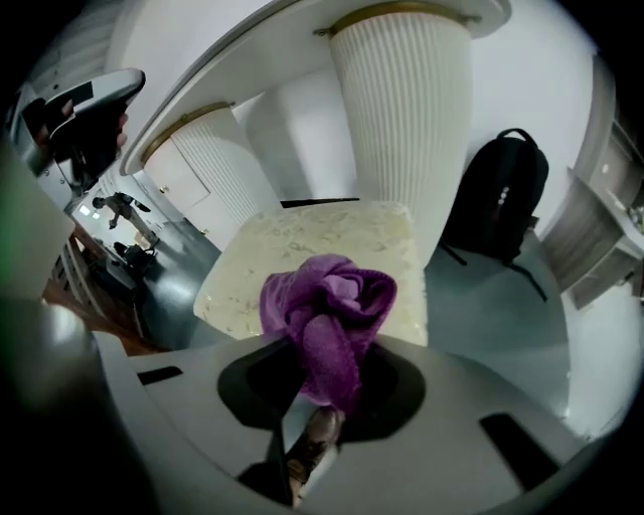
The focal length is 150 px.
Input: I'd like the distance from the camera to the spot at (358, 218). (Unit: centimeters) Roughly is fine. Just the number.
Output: 21
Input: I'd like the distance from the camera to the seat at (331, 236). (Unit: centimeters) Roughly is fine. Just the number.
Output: 20
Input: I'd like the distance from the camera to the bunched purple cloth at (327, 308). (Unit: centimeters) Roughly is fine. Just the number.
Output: 10
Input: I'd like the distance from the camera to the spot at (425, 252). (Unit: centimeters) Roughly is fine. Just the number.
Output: 49
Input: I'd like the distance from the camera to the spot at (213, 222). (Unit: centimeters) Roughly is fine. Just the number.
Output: 51
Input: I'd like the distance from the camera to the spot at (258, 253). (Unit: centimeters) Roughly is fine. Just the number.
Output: 23
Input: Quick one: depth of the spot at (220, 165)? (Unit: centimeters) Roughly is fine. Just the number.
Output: 41
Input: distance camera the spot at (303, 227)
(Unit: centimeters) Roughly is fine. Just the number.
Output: 23
